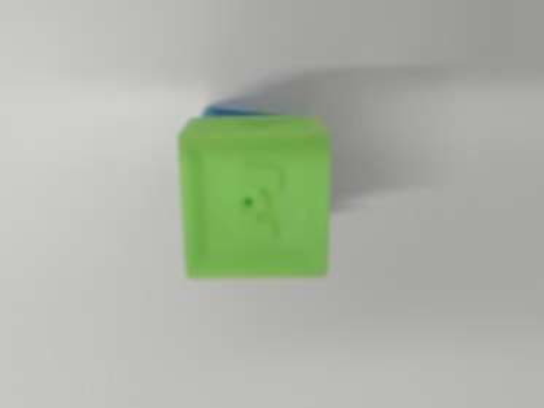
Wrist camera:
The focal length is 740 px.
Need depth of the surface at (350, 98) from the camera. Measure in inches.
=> 14.4 in
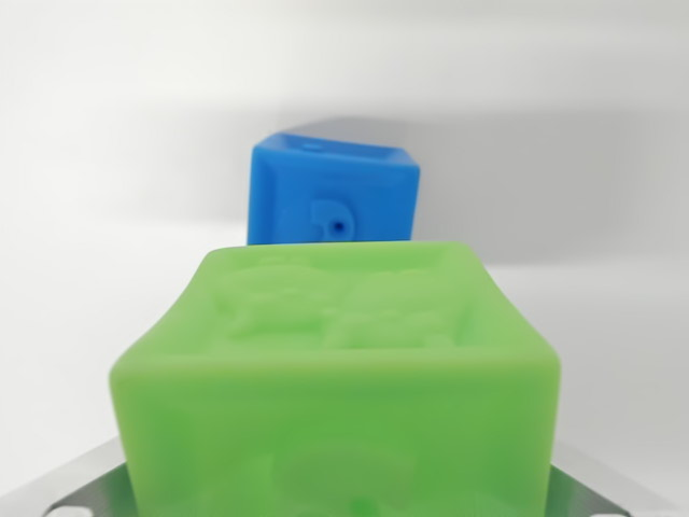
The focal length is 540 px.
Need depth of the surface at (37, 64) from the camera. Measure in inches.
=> 8.3 in
